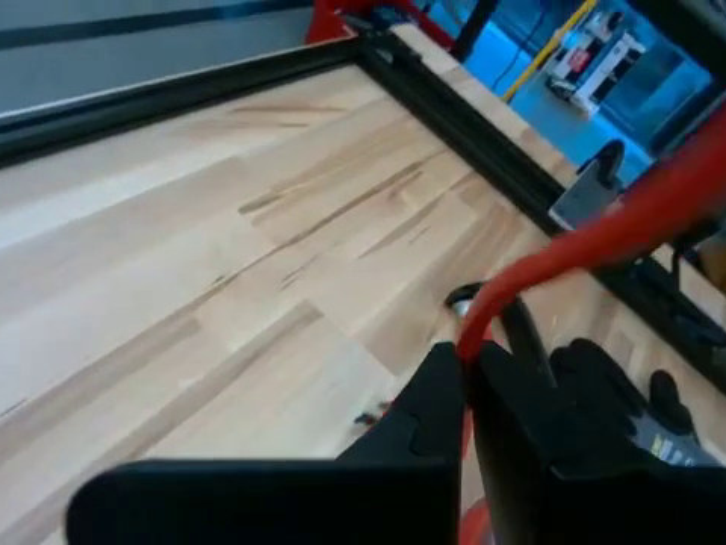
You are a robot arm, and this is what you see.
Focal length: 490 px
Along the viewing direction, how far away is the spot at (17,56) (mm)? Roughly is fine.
It's about 1446 millimetres away.
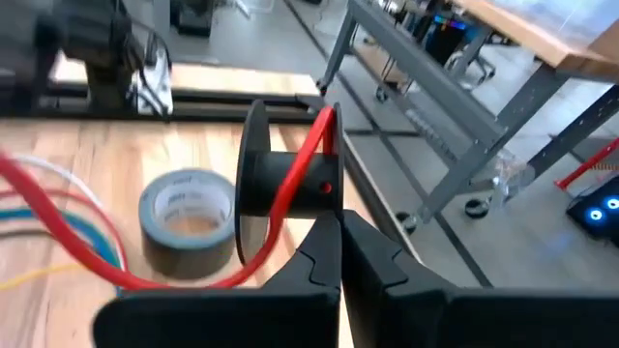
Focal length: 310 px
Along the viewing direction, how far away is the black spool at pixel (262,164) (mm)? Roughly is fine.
It's about 120 millimetres away.
